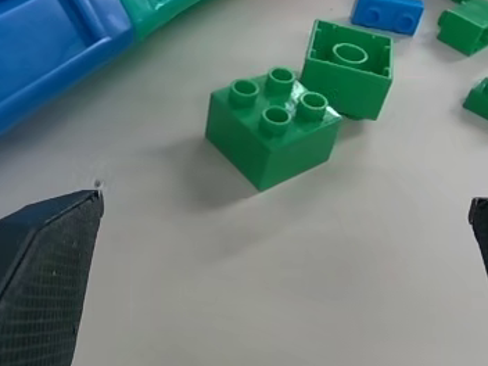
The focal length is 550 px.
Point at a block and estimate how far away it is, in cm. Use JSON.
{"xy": [275, 128], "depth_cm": 16.9}
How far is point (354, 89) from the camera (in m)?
0.20
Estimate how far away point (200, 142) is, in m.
0.19
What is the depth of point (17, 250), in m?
0.07
